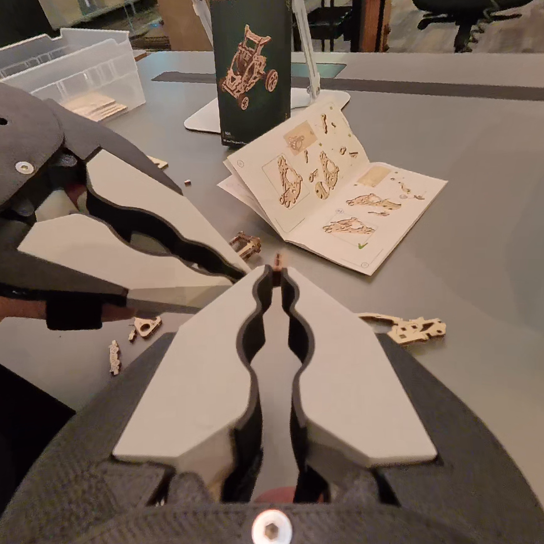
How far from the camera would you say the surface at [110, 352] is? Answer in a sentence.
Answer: The range from the camera to the surface at [110, 352] is 254 millimeters.
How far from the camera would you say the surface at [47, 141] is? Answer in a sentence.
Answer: The range from the camera to the surface at [47, 141] is 148 millimeters.
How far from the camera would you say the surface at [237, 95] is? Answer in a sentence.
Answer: The range from the camera to the surface at [237, 95] is 423 millimeters.
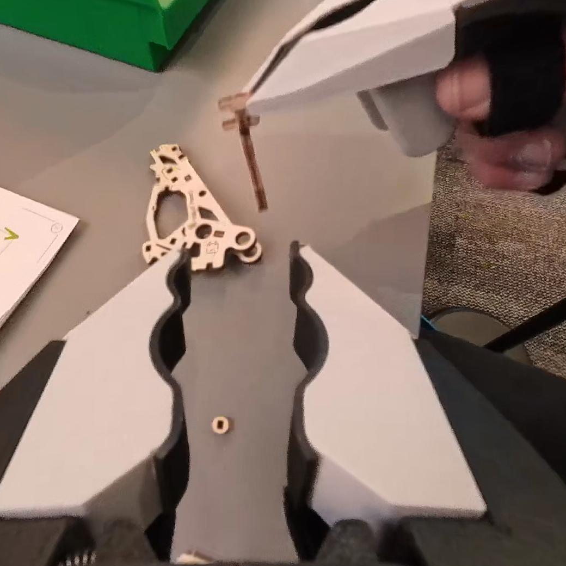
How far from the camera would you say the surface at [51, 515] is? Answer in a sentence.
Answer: The range from the camera to the surface at [51, 515] is 58 millimeters.
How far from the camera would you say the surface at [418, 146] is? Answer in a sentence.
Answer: The range from the camera to the surface at [418, 146] is 173 millimeters.
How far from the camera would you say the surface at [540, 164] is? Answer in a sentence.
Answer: The range from the camera to the surface at [540, 164] is 190 millimeters.
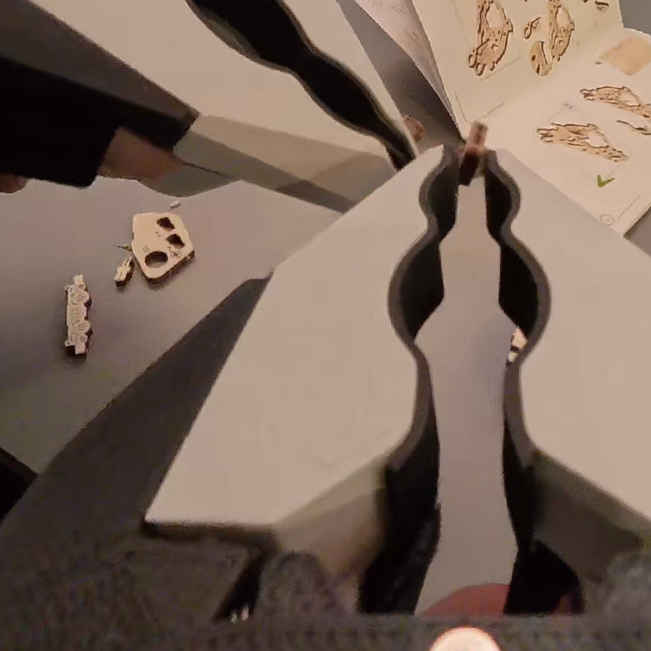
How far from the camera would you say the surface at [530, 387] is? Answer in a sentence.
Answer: The range from the camera to the surface at [530, 387] is 77 millimeters.
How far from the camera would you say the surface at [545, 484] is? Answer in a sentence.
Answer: The range from the camera to the surface at [545, 484] is 70 millimeters.
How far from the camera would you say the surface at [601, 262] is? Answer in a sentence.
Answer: The range from the camera to the surface at [601, 262] is 91 millimeters.
